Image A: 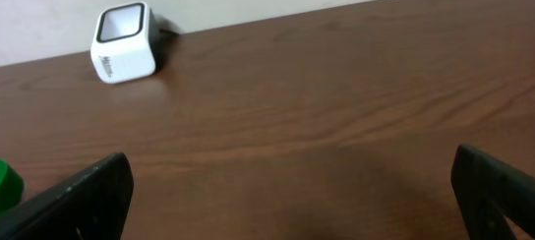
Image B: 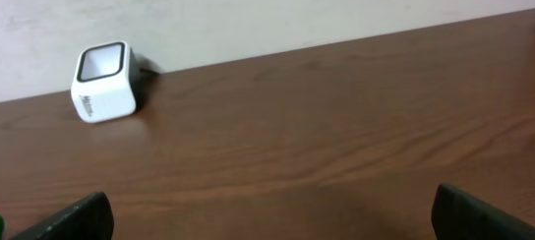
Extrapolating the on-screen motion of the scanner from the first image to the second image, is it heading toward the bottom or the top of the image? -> The bottom
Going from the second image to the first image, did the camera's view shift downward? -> Yes
